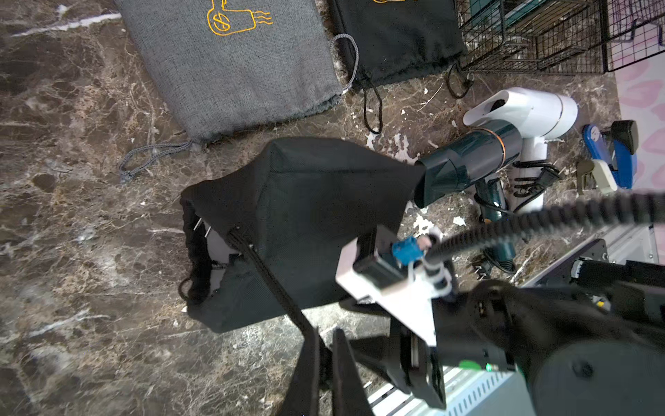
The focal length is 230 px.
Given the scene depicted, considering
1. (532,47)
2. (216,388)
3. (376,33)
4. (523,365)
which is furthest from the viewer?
(532,47)

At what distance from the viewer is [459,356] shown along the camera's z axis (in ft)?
0.583

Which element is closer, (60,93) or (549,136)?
(60,93)

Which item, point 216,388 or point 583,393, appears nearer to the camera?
point 583,393

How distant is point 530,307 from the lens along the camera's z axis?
0.148 metres

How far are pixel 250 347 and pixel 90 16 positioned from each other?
1.189 ft

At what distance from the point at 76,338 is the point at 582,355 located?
381 mm

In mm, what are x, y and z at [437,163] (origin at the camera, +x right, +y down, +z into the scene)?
(144, -52, 296)

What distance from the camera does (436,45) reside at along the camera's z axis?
0.324 metres

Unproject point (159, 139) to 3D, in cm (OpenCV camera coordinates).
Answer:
(-17.5, -6.7, 24.6)

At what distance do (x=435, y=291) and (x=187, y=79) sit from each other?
29.0 cm

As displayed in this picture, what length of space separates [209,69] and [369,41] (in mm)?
204

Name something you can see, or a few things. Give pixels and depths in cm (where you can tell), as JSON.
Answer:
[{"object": "dark teal hair dryer", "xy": [468, 159], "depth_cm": 30.0}, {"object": "white hair dryer", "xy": [522, 108], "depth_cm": 32.3}, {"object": "black pouch", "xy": [298, 223]}]

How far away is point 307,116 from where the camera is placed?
0.295 metres

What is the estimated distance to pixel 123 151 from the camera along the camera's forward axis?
236mm

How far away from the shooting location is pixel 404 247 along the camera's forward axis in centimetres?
15.4

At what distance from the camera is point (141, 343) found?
9.59 inches

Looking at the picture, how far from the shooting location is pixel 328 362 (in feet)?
0.276
